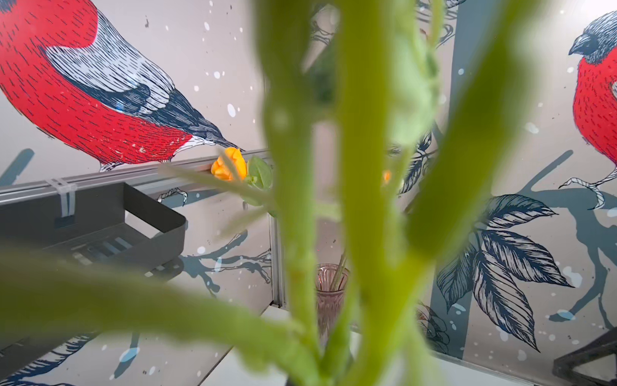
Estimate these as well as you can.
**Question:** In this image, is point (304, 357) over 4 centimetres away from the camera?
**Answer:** Yes.

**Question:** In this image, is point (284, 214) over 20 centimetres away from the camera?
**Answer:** No.

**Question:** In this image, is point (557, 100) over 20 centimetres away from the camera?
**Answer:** Yes.

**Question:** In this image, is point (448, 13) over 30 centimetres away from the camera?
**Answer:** Yes.

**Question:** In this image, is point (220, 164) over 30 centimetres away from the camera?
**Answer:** Yes.

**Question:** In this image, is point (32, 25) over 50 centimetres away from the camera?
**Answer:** No.

